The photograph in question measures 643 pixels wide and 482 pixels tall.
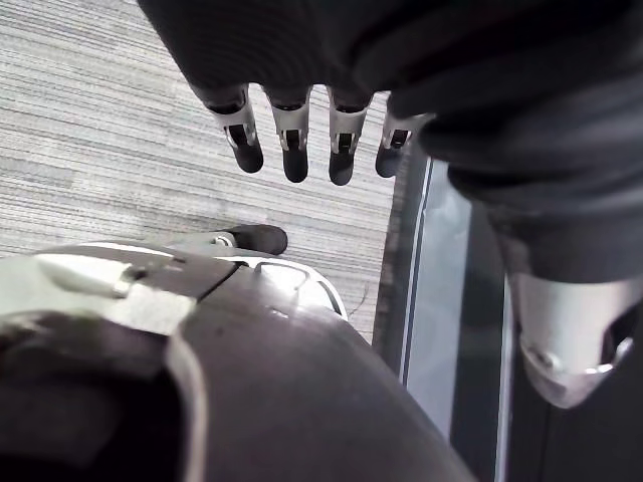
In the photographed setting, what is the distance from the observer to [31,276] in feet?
0.336

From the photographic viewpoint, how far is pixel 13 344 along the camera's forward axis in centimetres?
7.8

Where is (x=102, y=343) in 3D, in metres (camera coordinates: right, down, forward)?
(-0.062, 0.026, 0.084)

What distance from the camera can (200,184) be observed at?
0.538m

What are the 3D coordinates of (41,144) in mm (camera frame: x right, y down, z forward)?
(-450, -164, 473)

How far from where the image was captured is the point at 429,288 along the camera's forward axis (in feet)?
1.689

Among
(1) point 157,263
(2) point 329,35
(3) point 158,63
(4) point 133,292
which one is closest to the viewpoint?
(2) point 329,35

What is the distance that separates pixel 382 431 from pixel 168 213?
54.4 cm

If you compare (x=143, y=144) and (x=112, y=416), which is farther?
(x=143, y=144)

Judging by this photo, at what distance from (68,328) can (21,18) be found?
2.250 feet

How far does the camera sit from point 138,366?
80 mm

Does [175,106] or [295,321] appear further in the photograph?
[175,106]

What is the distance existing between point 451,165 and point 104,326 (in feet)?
0.348

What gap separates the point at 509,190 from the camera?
63 millimetres

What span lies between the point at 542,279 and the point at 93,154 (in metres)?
0.624

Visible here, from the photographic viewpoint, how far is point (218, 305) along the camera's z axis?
0.107m

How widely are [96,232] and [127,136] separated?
166 millimetres

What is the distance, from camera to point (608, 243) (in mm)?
61

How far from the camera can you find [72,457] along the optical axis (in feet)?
0.218

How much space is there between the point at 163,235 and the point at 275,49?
526 mm

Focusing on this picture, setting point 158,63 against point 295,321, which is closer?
point 295,321

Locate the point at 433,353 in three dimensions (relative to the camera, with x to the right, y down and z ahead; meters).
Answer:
(0.171, 0.173, 0.506)

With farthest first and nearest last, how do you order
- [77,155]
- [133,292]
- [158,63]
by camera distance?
[158,63] → [77,155] → [133,292]
